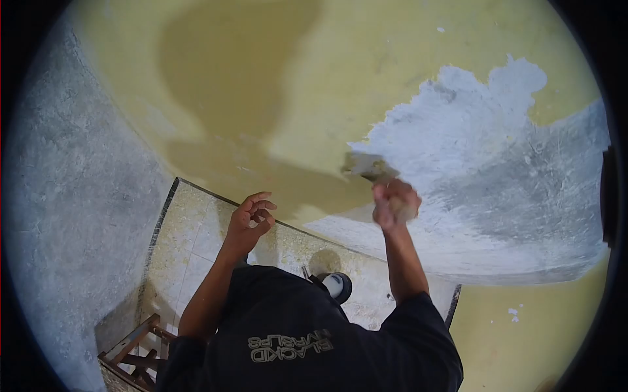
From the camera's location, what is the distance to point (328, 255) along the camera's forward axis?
1.45 metres

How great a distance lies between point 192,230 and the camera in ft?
3.96

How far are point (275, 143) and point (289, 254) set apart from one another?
3.662 ft

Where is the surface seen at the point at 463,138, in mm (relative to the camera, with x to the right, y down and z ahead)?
(203, -77, 200)

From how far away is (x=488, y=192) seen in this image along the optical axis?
0.27 m

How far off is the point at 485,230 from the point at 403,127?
43.2cm

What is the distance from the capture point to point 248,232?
1.184 ft

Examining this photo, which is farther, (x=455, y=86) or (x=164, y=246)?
(x=164, y=246)

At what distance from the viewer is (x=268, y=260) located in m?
1.33

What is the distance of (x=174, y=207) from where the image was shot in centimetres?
120.2

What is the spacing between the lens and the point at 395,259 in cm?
35.9

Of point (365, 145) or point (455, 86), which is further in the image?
point (365, 145)

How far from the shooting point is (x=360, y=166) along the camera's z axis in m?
0.37

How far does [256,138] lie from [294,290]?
0.33 meters

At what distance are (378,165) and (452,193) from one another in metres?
0.17

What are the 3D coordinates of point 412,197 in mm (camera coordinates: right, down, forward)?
(142, 1, 254)

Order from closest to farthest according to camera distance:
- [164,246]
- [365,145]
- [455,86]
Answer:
[455,86] → [365,145] → [164,246]

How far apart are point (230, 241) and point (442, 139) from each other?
39.7 centimetres

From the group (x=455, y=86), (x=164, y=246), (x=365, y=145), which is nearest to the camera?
(x=455, y=86)

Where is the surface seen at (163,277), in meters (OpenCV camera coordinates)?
(-1.059, 0.586, 1.071)

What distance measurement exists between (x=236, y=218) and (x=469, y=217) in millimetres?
533

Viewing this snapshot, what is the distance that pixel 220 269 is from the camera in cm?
34.0
